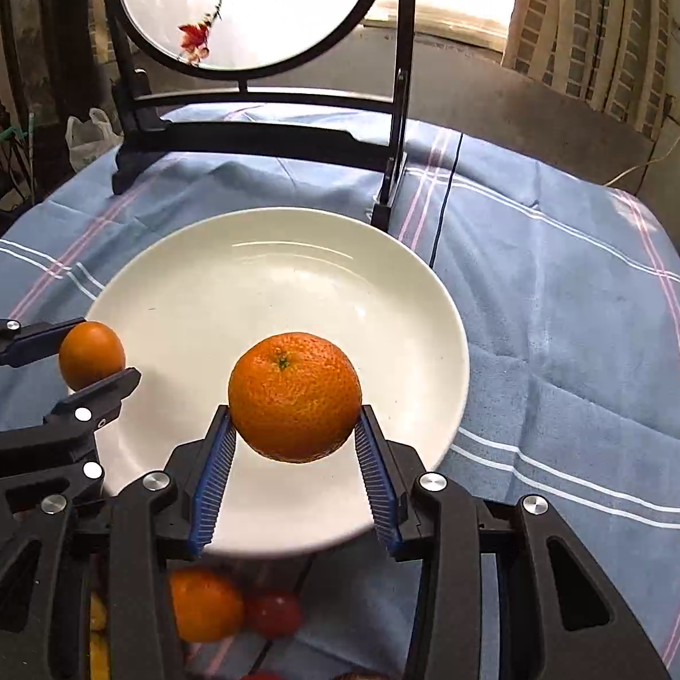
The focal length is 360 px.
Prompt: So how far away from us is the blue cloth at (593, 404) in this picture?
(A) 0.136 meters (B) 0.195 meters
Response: B

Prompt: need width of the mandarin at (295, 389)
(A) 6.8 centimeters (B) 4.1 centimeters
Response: B

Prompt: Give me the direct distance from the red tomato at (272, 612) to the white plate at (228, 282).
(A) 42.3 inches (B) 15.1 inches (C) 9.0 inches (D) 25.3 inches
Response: C

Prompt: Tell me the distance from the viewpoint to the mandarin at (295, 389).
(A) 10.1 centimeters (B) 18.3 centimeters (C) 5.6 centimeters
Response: A

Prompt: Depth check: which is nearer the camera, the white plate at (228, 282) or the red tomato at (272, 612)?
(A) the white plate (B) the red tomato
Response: B

